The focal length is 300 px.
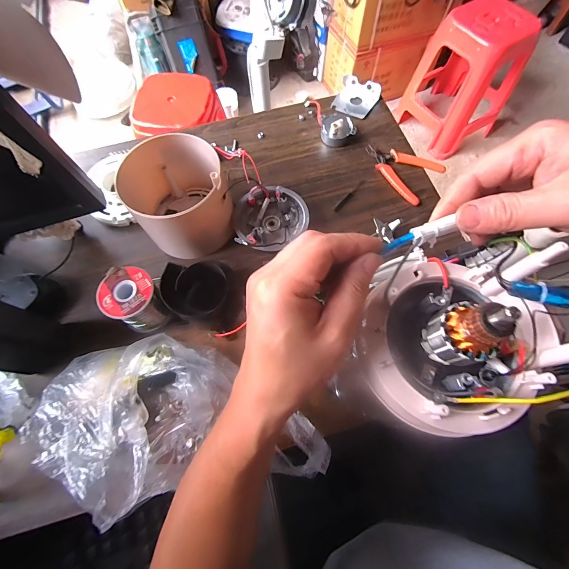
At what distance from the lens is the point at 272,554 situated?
384 mm

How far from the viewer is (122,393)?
11.32 inches

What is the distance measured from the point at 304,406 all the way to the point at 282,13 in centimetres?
68.0

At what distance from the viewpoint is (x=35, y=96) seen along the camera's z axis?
1400 mm

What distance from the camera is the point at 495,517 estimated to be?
51.4 cm

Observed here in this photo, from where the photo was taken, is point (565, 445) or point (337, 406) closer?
point (337, 406)

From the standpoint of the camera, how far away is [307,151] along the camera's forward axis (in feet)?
1.659

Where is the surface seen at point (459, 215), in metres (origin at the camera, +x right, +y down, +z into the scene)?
(0.117, -0.046, 0.202)

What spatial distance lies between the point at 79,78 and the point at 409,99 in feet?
5.238

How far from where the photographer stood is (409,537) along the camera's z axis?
0.396m

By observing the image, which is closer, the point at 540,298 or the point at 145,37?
the point at 540,298

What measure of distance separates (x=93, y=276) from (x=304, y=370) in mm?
370

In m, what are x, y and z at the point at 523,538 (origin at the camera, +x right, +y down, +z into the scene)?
(0.396, 0.422, 0.503)

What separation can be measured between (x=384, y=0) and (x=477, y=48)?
1.260ft

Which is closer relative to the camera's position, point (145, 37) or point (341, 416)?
point (341, 416)

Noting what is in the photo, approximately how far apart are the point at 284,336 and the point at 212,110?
107.9 cm

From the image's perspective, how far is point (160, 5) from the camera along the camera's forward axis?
1149 millimetres

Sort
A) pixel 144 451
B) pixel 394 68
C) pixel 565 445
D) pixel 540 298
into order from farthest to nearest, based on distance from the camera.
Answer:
1. pixel 394 68
2. pixel 565 445
3. pixel 144 451
4. pixel 540 298

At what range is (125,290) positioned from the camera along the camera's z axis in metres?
0.347

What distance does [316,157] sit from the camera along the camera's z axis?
19.75 inches

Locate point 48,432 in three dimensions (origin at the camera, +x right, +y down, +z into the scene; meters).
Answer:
(-0.224, 0.140, 0.288)

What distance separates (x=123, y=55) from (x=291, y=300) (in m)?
1.973

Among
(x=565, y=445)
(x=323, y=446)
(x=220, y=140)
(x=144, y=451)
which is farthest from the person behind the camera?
(x=565, y=445)
